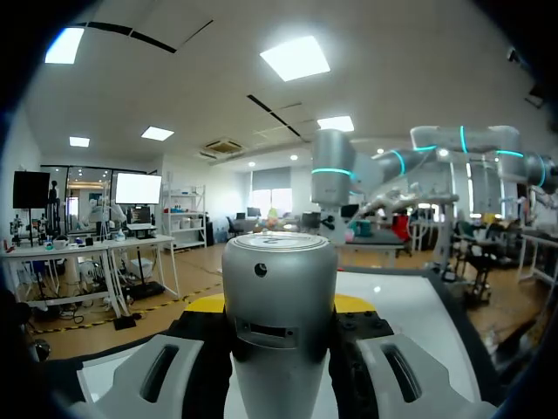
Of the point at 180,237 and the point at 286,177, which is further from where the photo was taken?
the point at 286,177

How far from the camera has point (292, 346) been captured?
2.61 inches

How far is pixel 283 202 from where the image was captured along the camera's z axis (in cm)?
538.5

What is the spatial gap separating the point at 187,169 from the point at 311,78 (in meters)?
4.196

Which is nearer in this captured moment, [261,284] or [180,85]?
[261,284]

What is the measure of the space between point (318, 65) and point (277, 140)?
2.607m

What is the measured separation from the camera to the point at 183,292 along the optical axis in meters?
1.961

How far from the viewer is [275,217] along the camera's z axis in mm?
2587

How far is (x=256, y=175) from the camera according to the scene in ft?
18.894

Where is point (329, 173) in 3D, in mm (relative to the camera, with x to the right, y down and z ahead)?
(104, -97, 404)

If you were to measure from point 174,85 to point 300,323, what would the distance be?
2734mm

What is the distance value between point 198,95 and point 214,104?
33.4cm

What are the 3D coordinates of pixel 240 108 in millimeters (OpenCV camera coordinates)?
(-680, -1691, 2511)

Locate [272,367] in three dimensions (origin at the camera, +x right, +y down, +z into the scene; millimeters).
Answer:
(-5, 72, 65)

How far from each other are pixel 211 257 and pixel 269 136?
115.81 inches

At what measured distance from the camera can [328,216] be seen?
0.412 metres

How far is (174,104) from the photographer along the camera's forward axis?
6.746 ft

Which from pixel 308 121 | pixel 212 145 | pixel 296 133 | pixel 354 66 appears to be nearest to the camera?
pixel 354 66

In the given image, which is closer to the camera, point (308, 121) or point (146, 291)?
point (146, 291)

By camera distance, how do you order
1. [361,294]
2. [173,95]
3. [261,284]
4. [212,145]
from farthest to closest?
[212,145] > [173,95] > [361,294] > [261,284]

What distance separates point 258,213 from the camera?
5.652m

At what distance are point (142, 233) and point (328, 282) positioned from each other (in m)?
2.326

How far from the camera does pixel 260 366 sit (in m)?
0.067
